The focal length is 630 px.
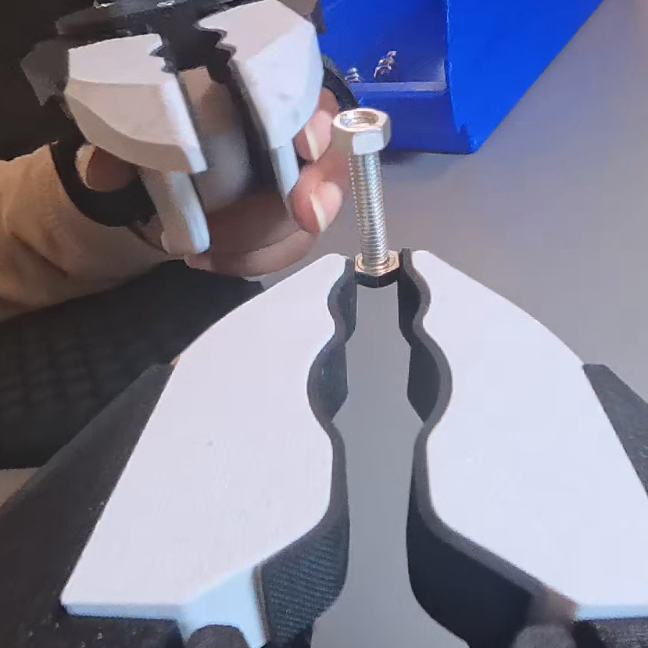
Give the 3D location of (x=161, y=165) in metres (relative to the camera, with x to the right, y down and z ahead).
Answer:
(-0.035, -0.036, 0.141)

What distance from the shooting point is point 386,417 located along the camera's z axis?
255 millimetres

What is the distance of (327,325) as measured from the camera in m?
0.10

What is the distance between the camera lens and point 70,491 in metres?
0.08

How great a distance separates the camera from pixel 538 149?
1.133 ft

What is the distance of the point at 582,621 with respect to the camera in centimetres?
6.2

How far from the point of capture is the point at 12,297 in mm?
389

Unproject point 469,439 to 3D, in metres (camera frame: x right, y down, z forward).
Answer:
(0.020, 0.015, 0.082)

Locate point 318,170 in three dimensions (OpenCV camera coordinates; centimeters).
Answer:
(0.0, -4.8, 19.1)

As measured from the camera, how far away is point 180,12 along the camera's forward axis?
208 mm

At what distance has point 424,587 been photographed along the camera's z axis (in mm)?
78

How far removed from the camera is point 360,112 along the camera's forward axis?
119mm
